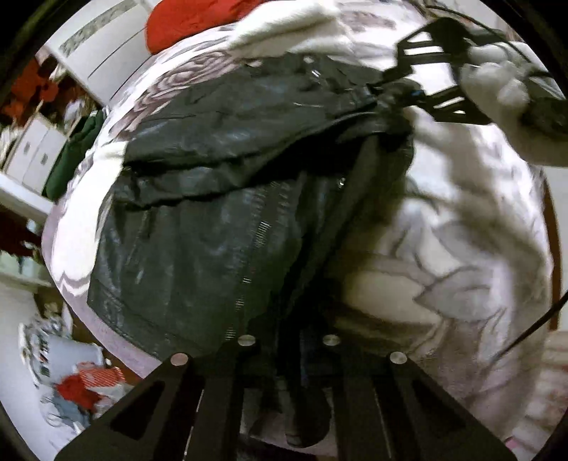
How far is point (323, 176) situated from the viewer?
0.664ft

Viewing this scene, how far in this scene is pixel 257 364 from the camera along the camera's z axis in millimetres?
70

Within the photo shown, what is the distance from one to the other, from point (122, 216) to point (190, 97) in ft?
0.76

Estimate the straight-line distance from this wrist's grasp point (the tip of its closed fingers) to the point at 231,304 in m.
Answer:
0.07

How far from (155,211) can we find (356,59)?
451mm

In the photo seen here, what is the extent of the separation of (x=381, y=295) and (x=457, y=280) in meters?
0.09

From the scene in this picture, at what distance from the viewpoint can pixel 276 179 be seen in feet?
0.70

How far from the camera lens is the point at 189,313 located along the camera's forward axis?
188 millimetres

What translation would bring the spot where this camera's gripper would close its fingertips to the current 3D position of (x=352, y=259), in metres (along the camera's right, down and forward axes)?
(0.061, -0.018, 0.065)

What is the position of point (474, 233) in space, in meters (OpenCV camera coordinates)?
(0.204, -0.008, 0.173)

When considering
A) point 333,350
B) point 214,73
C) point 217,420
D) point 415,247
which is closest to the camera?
point 217,420

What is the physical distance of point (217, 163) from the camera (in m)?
0.23

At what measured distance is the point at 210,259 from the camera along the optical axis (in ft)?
0.67

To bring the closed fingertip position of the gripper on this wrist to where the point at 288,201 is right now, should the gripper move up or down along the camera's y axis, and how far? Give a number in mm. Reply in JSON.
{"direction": "up", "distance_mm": 71}

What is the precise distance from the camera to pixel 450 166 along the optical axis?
200mm

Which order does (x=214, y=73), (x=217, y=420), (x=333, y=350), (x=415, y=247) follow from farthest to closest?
(x=214, y=73), (x=415, y=247), (x=333, y=350), (x=217, y=420)

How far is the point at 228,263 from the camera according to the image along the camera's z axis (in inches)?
7.83

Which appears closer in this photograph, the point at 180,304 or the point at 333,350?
the point at 333,350

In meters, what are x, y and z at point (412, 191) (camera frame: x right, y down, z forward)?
(0.135, -0.053, 0.203)

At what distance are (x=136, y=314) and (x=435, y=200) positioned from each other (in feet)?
1.18

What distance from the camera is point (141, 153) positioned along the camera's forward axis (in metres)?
0.24

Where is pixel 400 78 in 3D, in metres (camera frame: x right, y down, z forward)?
(0.114, -0.162, 0.152)

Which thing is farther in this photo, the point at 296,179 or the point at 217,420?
the point at 296,179

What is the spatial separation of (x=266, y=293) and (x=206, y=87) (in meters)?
0.37

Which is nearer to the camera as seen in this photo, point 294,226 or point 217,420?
point 217,420

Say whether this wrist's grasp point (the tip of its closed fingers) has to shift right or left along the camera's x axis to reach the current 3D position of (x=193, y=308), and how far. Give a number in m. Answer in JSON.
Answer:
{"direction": "left", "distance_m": 0.088}

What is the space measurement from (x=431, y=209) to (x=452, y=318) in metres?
0.12
